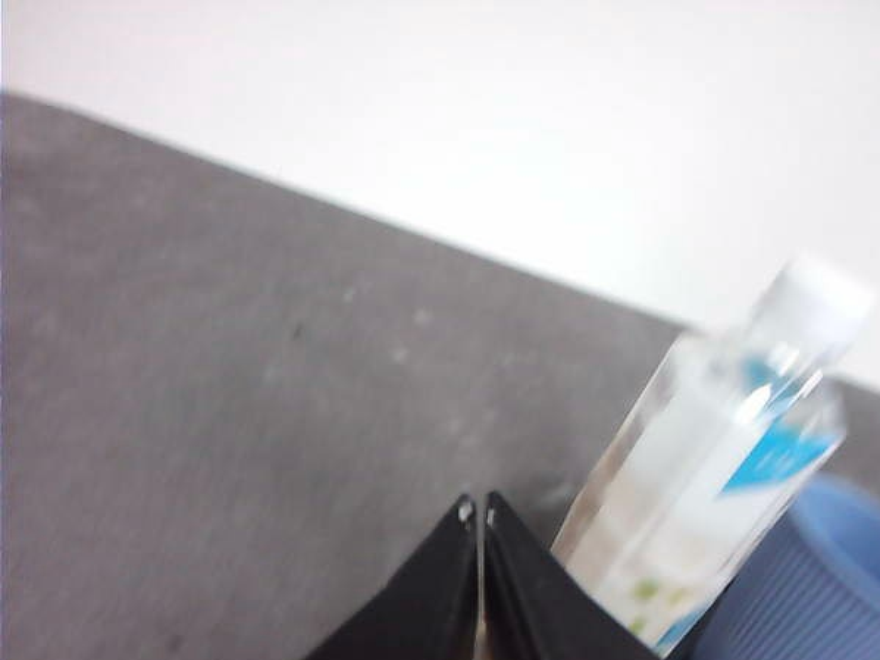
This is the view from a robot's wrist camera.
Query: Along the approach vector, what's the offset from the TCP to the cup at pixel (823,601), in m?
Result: 0.123m.
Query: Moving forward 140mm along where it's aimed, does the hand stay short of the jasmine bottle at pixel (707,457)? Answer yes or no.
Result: No.
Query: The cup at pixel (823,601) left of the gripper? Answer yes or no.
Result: No.
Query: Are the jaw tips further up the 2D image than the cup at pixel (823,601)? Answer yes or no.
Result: Yes.
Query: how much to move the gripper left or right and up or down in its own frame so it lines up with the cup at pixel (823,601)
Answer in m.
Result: Right by 0.143m and down by 0.126m.
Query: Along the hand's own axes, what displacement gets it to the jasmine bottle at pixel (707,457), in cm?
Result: Right by 7.2cm, down by 3.7cm and forward by 8.7cm.
